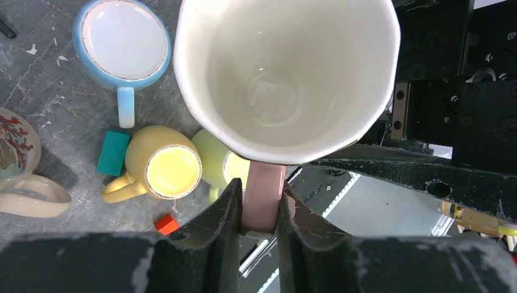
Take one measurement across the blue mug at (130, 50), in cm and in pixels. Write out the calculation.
Real size ≈ 8.5 cm
Opposite edges: (90, 77), (166, 28)
Size in the image = √((166 - 90)² + (77 - 28)²) = 90 px
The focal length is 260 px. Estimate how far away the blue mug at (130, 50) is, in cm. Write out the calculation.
Depth = focal length · real size / size in the image = 260 · 8.5 / 90 = 24.6 cm
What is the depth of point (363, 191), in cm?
58.3
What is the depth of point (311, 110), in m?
0.132
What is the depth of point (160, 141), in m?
0.266
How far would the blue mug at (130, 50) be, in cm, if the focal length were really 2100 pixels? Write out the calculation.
Depth = focal length · real size / size in the image = 2100 · 8.5 / 90 = 198.3 cm
